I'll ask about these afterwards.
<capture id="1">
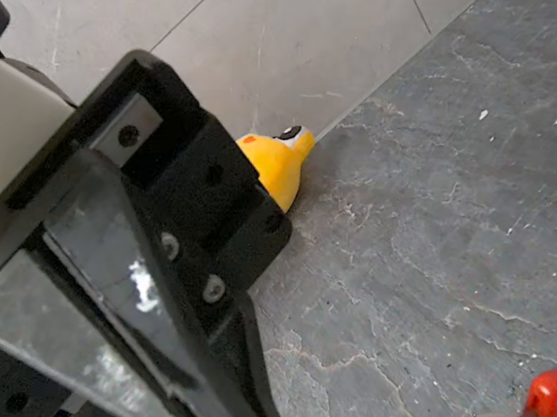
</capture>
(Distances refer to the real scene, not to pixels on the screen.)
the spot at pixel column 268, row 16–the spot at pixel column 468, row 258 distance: 37 centimetres
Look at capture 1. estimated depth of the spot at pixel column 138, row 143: 16 centimetres
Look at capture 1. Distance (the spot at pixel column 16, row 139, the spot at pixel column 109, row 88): 3 centimetres
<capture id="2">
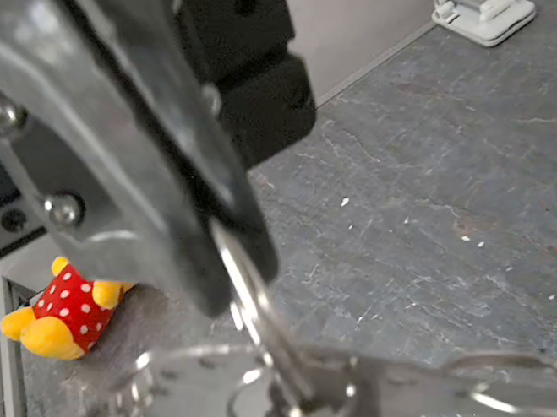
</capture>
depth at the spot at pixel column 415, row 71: 66 centimetres
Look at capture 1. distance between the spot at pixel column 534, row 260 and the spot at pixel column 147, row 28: 46 centimetres
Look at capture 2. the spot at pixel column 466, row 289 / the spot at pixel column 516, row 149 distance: 15 centimetres
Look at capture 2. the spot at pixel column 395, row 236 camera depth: 52 centimetres
